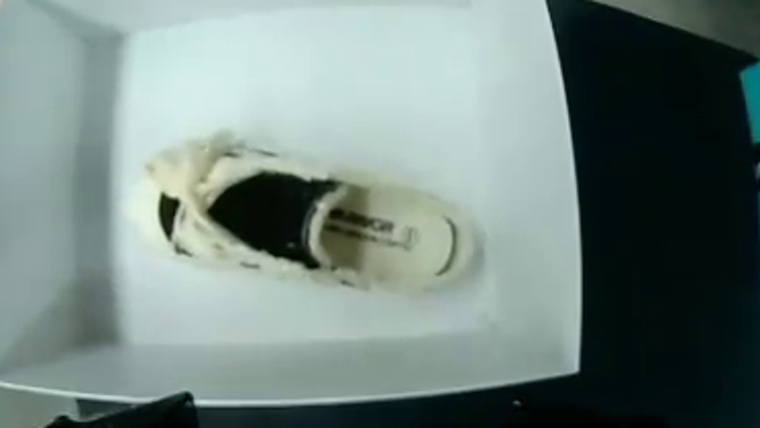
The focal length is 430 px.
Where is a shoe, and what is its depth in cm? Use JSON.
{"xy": [223, 200], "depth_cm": 27.9}
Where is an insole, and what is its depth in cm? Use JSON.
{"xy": [386, 235], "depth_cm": 31.7}
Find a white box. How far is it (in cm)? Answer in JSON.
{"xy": [345, 31], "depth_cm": 34.0}
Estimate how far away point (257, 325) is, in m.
0.343
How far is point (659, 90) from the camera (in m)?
0.346
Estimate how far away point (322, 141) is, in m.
0.341
